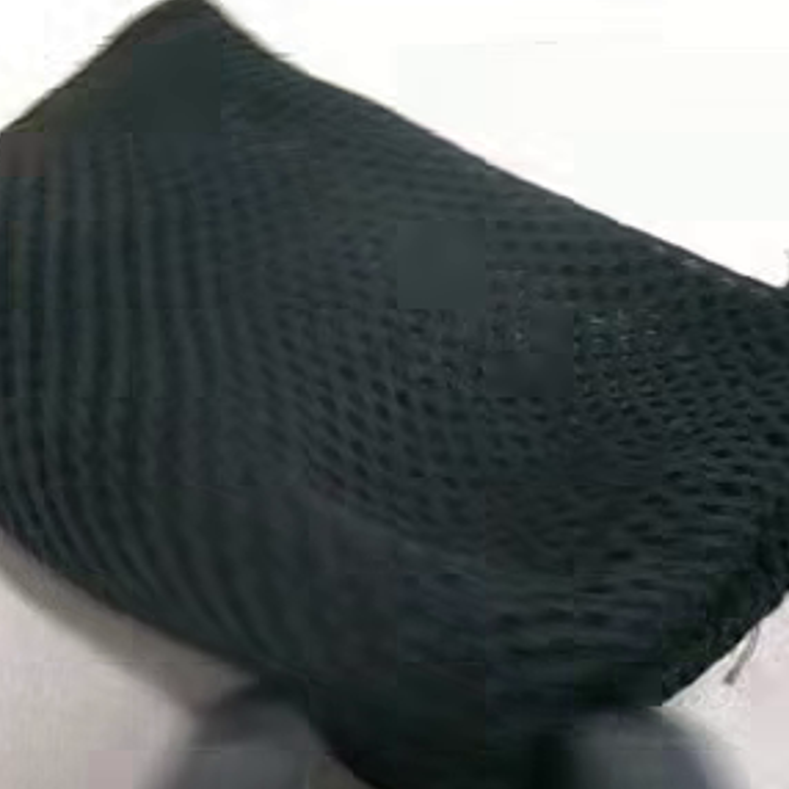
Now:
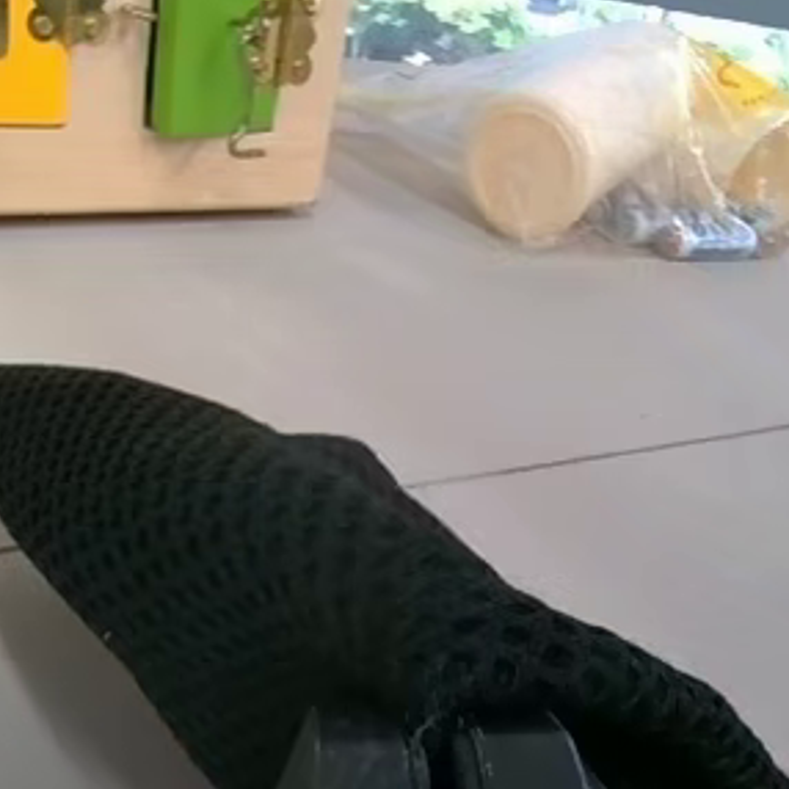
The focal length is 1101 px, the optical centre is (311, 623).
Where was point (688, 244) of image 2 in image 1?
out of view
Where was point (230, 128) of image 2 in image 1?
out of view
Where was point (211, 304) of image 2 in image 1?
out of view
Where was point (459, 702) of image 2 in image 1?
on the gripper
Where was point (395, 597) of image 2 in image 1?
on the gripper
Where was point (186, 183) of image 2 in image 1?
out of view
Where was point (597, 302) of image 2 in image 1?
out of view
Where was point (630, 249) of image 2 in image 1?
out of view
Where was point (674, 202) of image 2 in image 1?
out of view
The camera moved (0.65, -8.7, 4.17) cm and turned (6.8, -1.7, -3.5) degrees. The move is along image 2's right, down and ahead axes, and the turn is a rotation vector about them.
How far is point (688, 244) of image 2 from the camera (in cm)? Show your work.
Match in image 1: out of view, so can't triangulate
Depth ≈ 42.4 cm
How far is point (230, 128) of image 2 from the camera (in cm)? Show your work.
Match in image 1: out of view, so can't triangulate
Depth ≈ 32.9 cm
